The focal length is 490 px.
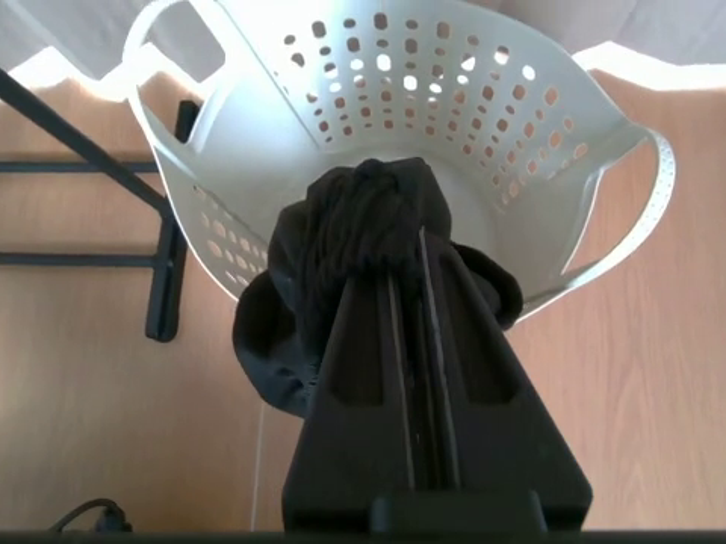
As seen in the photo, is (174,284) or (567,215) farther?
(174,284)

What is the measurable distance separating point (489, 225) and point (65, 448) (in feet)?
2.348

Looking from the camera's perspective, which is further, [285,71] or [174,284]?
[174,284]

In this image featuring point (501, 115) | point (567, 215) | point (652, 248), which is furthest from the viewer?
point (652, 248)

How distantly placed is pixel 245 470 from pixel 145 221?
1.428ft

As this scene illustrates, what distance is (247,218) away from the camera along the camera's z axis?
2.047 ft

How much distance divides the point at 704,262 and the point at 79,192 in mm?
1029

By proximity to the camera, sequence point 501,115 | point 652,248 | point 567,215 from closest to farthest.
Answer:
1. point 567,215
2. point 501,115
3. point 652,248

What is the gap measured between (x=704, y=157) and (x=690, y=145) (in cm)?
2.9

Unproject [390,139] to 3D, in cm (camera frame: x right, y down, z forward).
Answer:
(4.4, -20.5, 76.6)

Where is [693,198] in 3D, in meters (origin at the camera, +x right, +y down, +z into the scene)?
(0.529, -0.117, 0.776)

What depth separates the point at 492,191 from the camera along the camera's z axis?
701mm

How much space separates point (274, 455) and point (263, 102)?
0.492 metres

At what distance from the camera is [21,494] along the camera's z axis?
0.732m

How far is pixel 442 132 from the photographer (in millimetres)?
718

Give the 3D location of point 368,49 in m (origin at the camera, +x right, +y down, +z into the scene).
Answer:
(0.007, -0.270, 0.596)

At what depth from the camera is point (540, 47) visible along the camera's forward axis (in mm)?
496

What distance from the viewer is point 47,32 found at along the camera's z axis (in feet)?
2.496

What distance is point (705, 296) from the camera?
737 mm

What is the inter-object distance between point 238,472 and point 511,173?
0.572m

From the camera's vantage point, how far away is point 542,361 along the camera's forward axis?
0.727 m

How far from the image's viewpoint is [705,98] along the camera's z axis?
2.688 feet

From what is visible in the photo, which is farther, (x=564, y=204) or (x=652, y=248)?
(x=652, y=248)
